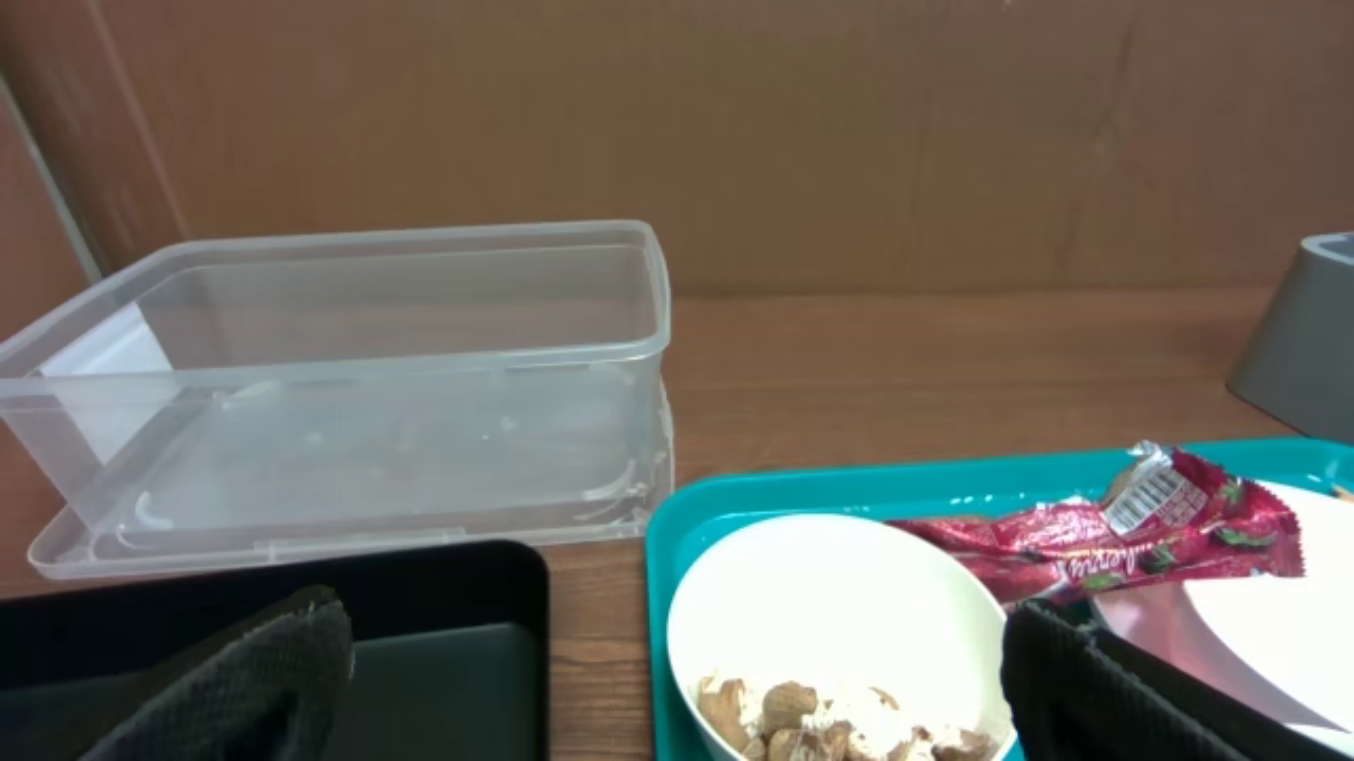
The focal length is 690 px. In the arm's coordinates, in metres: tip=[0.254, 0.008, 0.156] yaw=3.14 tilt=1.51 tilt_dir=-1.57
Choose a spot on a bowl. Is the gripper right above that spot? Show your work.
Bowl: at (819, 601)
Going straight down, the gripper lands: below the image
Gap right in the image ≈ 0.058 m
Gap up in the image ≈ 0.133 m
Image right, in the arm's axes = (cos(yaw), sin(yaw)) = (cos(3.14), sin(3.14)) = (-1.000, 0.002)
Image up, in the arm's axes = (-sin(yaw), cos(yaw)) = (-0.002, -1.000)
Move = gap right × image right + gap up × image up = 0.058 × (-1.000, 0.002) + 0.133 × (-0.002, -1.000) = (-0.058, -0.133) m
Goal = tip + move = (0.254, 0.008) + (-0.058, -0.133) = (0.196, -0.125) m
Distance to move = √((-0.058)² + (-0.133)²) = 0.145 m
Lined up (within 0.02 m)? 0.145 ≥ 0.02, so no
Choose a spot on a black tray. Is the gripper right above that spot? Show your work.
Black tray: at (445, 603)
Going straight down, the gripper lands: below the image
Gap right in the image ≈ -0.100 m
Gap up in the image ≈ 0.142 m
Image right, in the arm's axes = (cos(yaw), sin(yaw)) = (cos(3.14), sin(3.14)) = (-1.000, 0.002)
Image up, in the arm's axes = (-sin(yaw), cos(yaw)) = (-0.002, -1.000)
Move = gap right × image right + gap up × image up = -0.100 × (-1.000, 0.002) + 0.142 × (-0.002, -1.000) = (0.100, -0.142) m
Goal = tip + move = (0.254, 0.008) + (0.100, -0.142) = (0.354, -0.134) m
Distance to move = √(0.100² + (-0.142)²) = 0.174 m
Lined up (within 0.02 m)? 0.174 ≥ 0.02, so no
